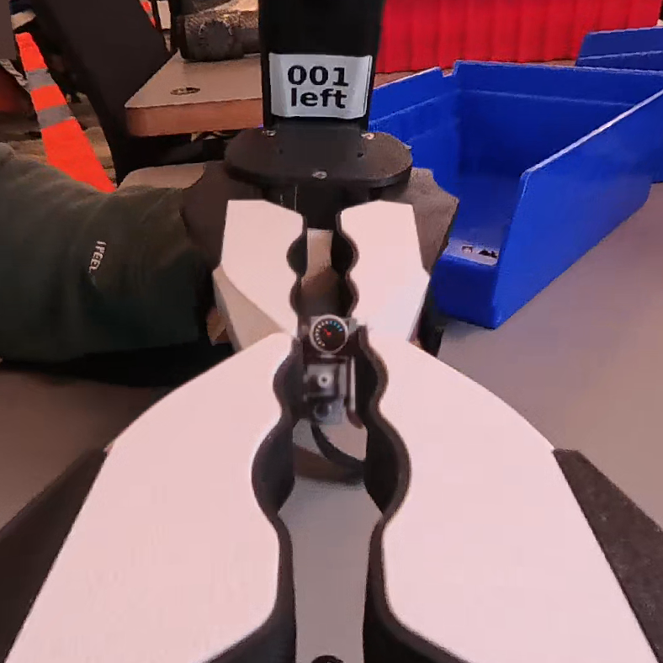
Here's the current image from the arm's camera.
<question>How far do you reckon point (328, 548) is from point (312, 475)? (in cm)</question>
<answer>about 4.7 cm</answer>
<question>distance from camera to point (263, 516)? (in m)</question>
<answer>about 0.083 m</answer>
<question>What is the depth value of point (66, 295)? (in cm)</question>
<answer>about 38.0 cm</answer>
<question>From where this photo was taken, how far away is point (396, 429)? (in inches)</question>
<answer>about 3.9 in</answer>
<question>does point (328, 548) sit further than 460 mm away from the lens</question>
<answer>no</answer>
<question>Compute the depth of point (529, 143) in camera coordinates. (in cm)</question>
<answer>about 64.9 cm</answer>
